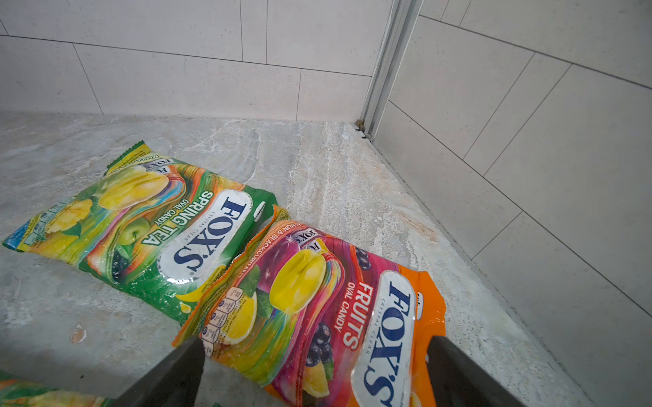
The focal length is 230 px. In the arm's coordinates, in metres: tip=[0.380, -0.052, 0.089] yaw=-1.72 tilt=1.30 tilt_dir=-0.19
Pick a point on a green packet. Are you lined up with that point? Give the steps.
Green packet: at (155, 229)
Where the gripper would land if lowered vertically: (297, 389)
Offset right in the image ≈ -0.118 m
Offset up in the image ≈ 0.094 m
Image right, in the arm's axes = (cos(yaw), sin(yaw)) = (cos(-1.72), sin(-1.72)) = (-0.149, -0.989)
Image up, in the arm's axes = (-sin(yaw), cos(yaw)) = (0.989, -0.149)
Move = offset right × image right + offset up × image up = -0.118 × (-0.149, -0.989) + 0.094 × (0.989, -0.149) = (0.111, 0.103) m
Target = tip + move = (0.380, -0.052) + (0.111, 0.103) = (0.491, 0.051) m
Distance to move = √(0.111² + 0.103²) = 0.151 m
Lined up (within 0.02 m)? 0.151 ≥ 0.02, so no
